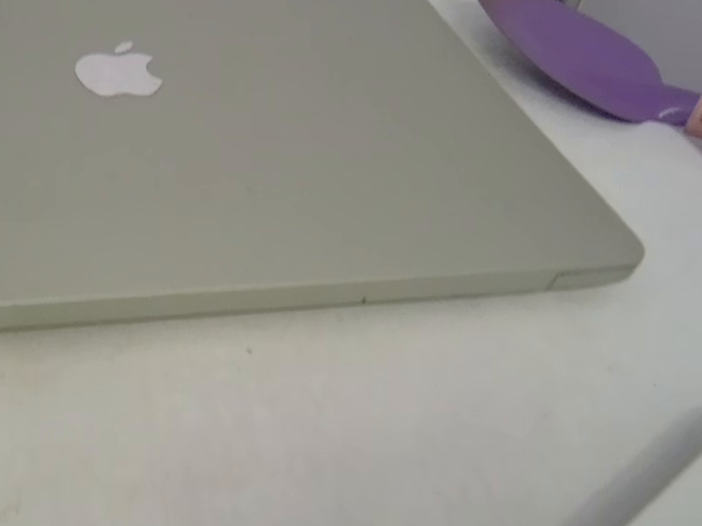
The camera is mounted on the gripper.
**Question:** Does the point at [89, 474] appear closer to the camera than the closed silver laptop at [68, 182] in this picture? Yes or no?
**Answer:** yes

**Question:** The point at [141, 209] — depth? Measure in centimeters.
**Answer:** 18.6 centimeters

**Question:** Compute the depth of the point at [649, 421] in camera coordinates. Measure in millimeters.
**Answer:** 194 millimeters

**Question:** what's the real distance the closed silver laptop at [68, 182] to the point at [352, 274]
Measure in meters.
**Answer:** 0.089 meters

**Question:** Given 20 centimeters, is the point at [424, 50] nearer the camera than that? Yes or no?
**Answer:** no

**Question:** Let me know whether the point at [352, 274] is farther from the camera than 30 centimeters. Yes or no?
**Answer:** no

